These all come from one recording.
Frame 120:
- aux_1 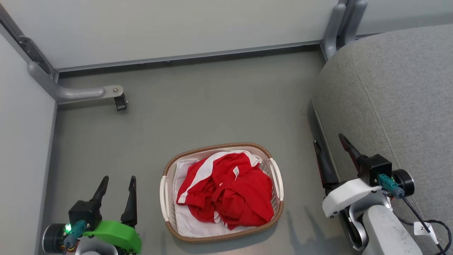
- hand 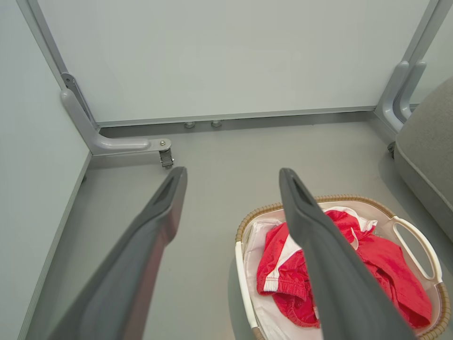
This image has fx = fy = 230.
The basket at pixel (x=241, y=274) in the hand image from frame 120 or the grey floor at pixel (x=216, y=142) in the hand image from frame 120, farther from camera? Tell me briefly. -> The grey floor is farther.
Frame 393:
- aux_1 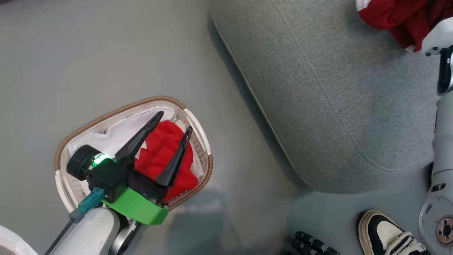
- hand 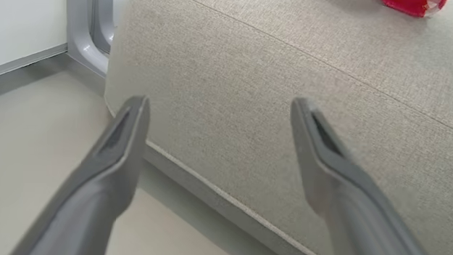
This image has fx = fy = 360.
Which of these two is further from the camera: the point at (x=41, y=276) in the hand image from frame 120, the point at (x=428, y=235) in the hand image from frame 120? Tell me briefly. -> The point at (x=428, y=235) in the hand image from frame 120 is the farther one.
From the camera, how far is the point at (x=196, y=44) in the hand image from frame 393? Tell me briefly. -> 16 in or so.
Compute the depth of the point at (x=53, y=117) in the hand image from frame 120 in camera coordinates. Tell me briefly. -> 18 in.
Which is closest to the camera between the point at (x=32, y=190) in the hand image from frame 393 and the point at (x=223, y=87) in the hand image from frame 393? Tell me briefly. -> Looks like the point at (x=223, y=87) in the hand image from frame 393.
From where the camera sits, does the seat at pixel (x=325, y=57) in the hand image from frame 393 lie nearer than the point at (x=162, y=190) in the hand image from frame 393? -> Yes.
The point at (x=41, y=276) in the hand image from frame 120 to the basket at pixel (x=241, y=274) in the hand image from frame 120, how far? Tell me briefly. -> Somewhere around 14 in.
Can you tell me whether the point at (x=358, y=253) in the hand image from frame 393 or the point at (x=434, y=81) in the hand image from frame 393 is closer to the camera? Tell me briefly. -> Should be the point at (x=358, y=253) in the hand image from frame 393.
